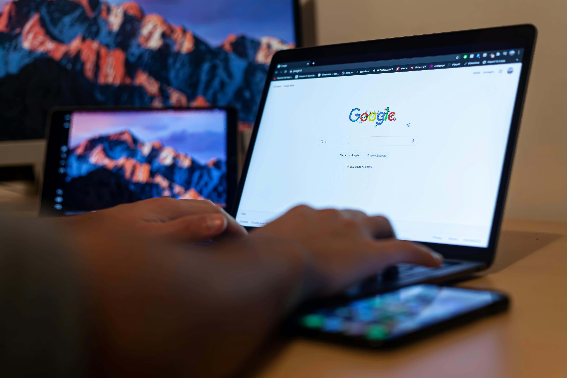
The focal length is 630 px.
Could you tell me the width of the laptop at 395,140?
1: 43.4 cm
2: 26.7 cm
3: 10.1 cm
4: 16.5 cm
2: 26.7 cm
Sanity check: how long is the smartphone at 398,315 really?
1: 14.1 cm
2: 59.9 cm
3: 22.8 cm
4: 36.9 cm
1: 14.1 cm
Estimate depth: the tablet at 136,156.
1: 90.3 cm
2: 168.3 cm
1: 90.3 cm
Now determine: the laptop at 395,140 or the smartphone at 398,315, which is farther from the camera?
1: the smartphone
2: the laptop
2: the laptop
